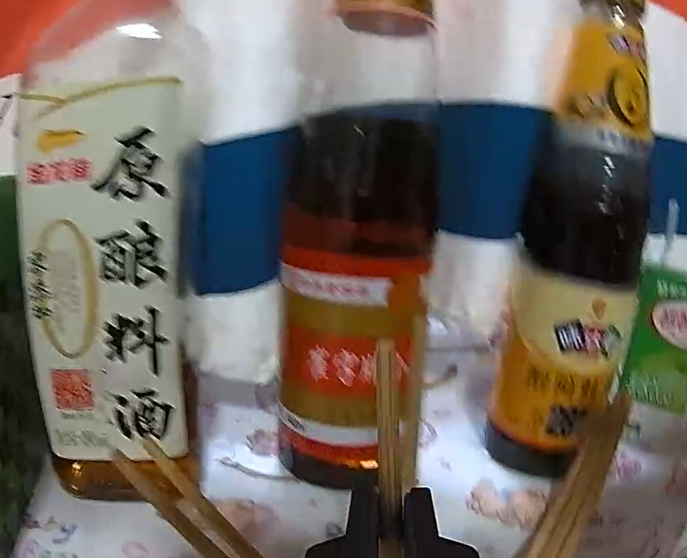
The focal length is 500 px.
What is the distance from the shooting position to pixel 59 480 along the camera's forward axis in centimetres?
17.6

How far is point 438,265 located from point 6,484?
21.3 centimetres

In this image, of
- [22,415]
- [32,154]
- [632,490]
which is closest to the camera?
[32,154]

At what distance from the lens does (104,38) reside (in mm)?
142

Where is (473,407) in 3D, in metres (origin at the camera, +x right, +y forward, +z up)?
(0.078, 0.280, -0.076)

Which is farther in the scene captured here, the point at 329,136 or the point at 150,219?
the point at 329,136

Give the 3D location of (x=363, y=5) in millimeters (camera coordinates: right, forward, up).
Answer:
(5, 167, 105)

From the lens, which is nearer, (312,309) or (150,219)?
(150,219)

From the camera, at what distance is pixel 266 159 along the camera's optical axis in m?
0.192

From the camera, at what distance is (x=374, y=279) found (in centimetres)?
17.9

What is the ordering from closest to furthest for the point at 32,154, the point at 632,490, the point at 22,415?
the point at 32,154
the point at 22,415
the point at 632,490

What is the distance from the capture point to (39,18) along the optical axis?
19.9 cm

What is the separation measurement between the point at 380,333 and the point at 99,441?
0.387 feet

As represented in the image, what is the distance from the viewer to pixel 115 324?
160mm

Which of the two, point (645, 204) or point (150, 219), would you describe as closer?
point (150, 219)

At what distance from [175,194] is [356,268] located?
0.226ft

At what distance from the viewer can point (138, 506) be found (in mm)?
176

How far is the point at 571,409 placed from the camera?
204mm

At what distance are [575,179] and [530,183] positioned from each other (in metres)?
0.024

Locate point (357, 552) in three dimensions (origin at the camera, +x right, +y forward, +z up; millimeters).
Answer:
(2, 85, -52)

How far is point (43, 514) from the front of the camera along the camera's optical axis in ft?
0.525

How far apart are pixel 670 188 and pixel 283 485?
273mm

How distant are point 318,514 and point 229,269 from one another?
10.8 centimetres
